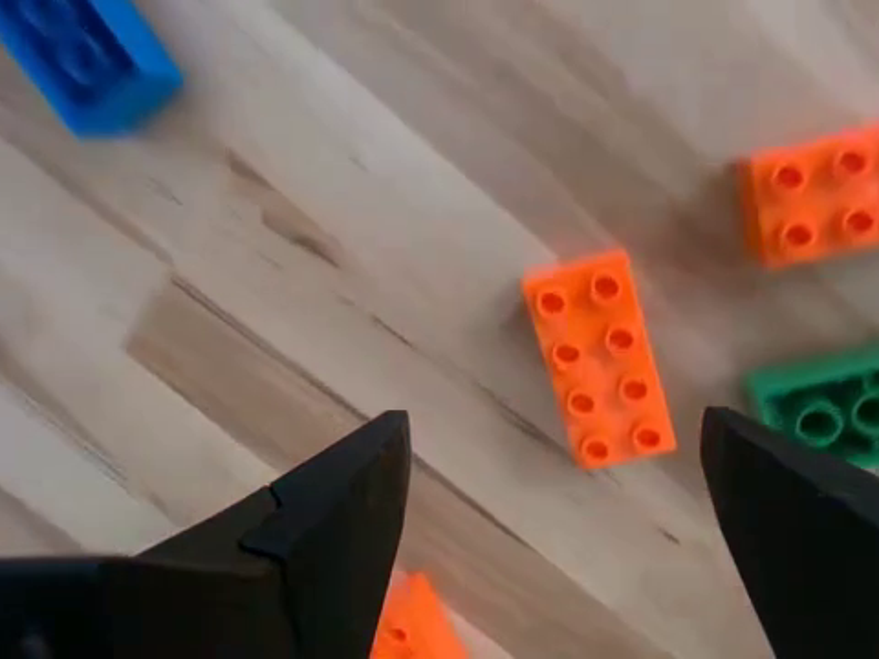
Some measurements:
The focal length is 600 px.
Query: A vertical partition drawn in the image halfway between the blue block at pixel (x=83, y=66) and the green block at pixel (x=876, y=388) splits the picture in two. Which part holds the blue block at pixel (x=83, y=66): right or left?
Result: left
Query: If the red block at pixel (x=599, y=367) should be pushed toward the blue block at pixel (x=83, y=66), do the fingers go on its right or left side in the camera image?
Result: right
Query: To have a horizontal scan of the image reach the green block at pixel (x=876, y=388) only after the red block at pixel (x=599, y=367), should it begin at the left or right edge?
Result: left
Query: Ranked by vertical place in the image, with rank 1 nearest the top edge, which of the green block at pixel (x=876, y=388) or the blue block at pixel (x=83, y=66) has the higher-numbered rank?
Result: the green block
